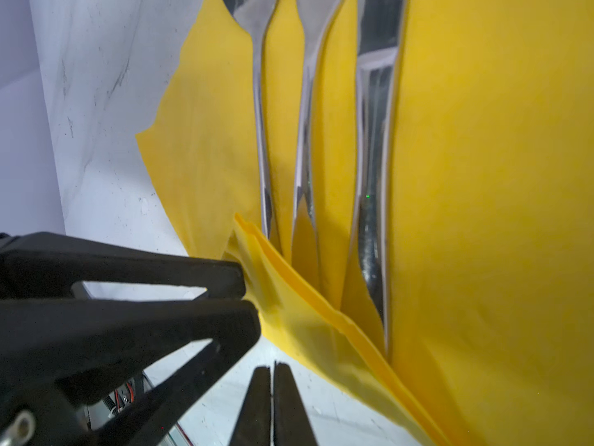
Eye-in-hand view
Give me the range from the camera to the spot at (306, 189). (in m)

The spot at (306, 189) sits about 0.103 metres away.

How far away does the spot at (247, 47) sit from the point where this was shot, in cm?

Depth: 11.2 centimetres.

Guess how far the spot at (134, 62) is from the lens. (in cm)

Around 18.5 centimetres.

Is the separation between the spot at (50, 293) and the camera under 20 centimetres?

yes

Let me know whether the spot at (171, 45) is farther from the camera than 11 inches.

no

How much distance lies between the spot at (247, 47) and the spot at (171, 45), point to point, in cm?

Just about 7.1 centimetres.

